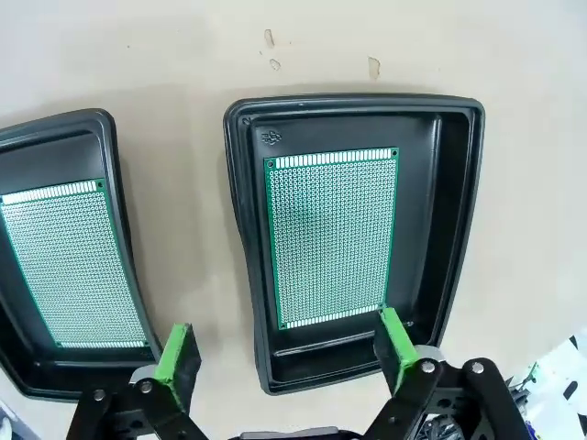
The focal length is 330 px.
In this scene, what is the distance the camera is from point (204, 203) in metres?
0.173

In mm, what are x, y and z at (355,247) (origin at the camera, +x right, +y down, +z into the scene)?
(40, 15, 207)

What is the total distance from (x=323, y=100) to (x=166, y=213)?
0.327 feet

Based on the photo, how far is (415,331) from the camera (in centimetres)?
24.4

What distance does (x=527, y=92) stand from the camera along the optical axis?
189 millimetres

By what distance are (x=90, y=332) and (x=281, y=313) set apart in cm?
13.3

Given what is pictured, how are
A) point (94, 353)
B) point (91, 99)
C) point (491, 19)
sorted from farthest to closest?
point (94, 353) > point (491, 19) > point (91, 99)

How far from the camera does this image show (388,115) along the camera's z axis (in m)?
0.175

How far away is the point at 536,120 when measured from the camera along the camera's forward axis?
0.201 meters

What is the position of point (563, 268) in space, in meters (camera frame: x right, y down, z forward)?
(0.320, 0.052, 0.294)

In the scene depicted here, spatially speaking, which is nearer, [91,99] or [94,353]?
[91,99]

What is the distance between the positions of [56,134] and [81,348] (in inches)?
6.23

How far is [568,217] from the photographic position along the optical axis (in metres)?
0.259

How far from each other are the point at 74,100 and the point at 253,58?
0.307ft

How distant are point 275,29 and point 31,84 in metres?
0.131

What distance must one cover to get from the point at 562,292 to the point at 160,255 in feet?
1.481

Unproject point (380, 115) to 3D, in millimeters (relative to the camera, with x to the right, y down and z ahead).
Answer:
(49, -61, 174)

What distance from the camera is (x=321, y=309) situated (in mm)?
221

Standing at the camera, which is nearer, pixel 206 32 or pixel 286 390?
pixel 206 32

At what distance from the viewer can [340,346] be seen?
0.234 metres

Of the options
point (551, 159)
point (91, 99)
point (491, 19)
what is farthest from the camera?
point (551, 159)

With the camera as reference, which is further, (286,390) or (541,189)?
(541,189)

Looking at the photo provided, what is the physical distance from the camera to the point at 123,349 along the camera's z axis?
0.655 feet
